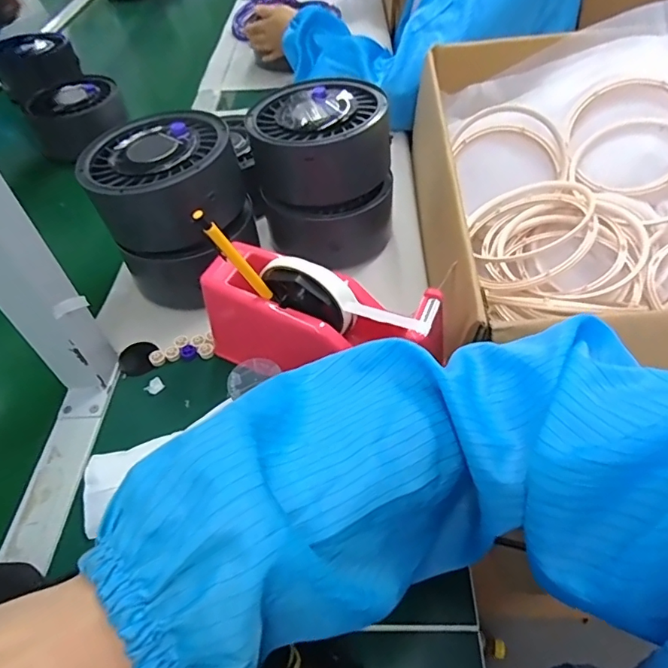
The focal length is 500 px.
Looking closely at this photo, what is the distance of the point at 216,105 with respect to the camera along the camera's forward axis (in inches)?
33.37

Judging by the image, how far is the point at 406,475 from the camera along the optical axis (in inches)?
8.80

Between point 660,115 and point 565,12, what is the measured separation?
0.843 ft

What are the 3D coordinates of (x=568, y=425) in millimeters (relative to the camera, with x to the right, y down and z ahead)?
(91, 36, 196)

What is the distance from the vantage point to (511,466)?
21.4 cm

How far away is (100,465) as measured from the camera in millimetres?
397

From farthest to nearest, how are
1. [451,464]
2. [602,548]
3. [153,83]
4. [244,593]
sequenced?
[153,83]
[451,464]
[602,548]
[244,593]

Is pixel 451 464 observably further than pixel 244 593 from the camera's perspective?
Yes

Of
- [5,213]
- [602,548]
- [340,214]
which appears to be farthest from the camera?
[340,214]

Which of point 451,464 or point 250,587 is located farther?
point 451,464

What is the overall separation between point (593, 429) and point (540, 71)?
58.8cm

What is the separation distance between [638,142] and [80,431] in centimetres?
64.5

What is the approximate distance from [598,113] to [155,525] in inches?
26.46

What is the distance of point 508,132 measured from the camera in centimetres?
60.1

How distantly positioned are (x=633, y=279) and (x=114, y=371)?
0.50 m

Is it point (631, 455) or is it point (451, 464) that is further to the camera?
point (451, 464)

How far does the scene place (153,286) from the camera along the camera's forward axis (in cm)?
51.6

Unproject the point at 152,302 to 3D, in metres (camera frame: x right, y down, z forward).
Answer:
(-0.190, -0.033, 0.526)

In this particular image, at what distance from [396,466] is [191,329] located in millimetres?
337

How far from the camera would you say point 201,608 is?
0.513ft

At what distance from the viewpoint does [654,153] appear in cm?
55.6

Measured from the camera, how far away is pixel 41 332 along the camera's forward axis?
39.5 cm

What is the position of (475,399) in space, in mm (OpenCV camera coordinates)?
(68, 31, 241)
